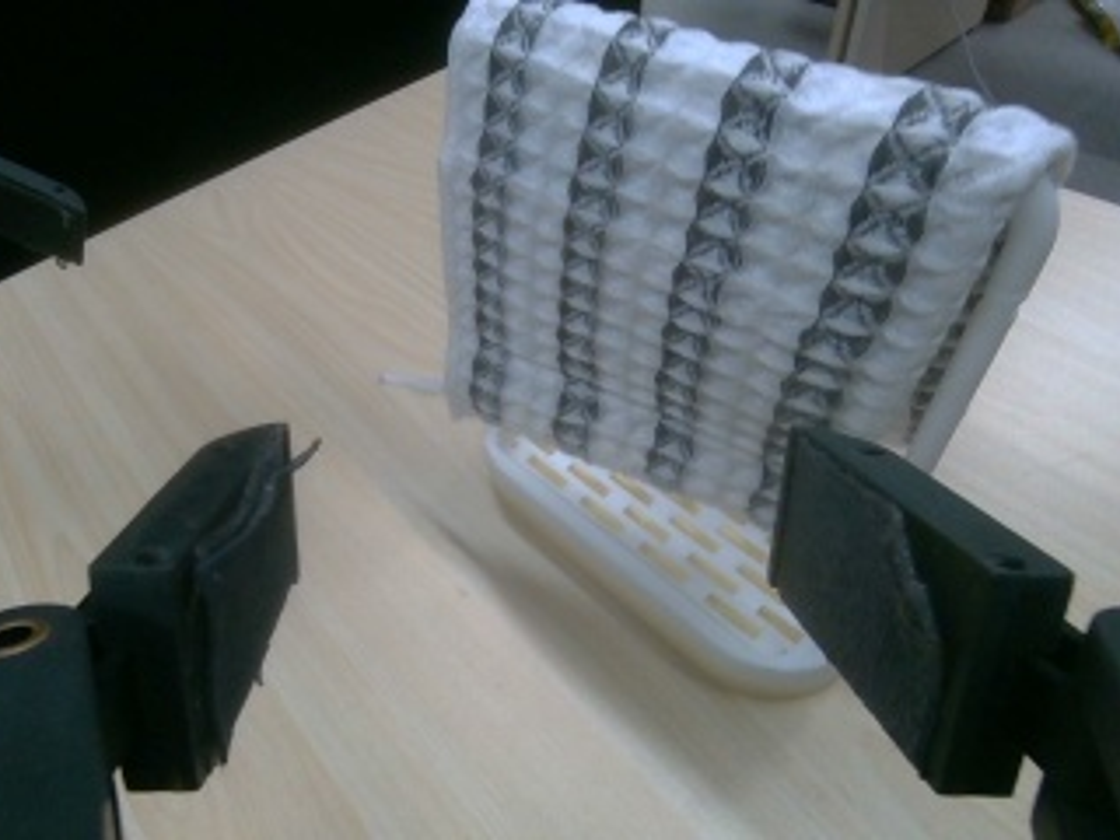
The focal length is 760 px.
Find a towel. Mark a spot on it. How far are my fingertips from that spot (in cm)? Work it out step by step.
Where the fingertips would meet: at (523, 478), depth ~ 11.2 cm
Towel: at (726, 204), depth ~ 16.8 cm
Ahead = object depth - fingertip depth = 16.8 - 11.2 = 5.6 cm
Right of the fingertips ~ 4.9 cm
Down from the fingertips ~ -5.7 cm
Total distance = sqrt(ahead**2 + right**2 + down**2) = sqrt(5.6**2 + 4.9**2 + (-5.7)**2) = 9.4 cm
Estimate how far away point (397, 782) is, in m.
0.258
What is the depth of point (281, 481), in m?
0.087
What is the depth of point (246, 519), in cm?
7.7
